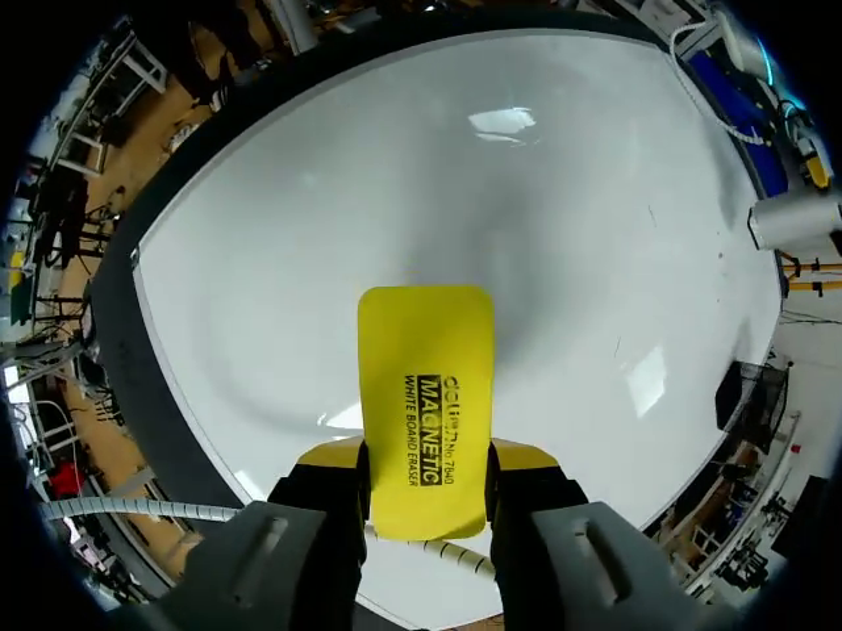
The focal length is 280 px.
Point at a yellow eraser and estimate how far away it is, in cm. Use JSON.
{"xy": [425, 335], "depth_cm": 9.0}
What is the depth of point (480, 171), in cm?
16.6
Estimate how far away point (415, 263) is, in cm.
16.8
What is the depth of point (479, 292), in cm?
9.2
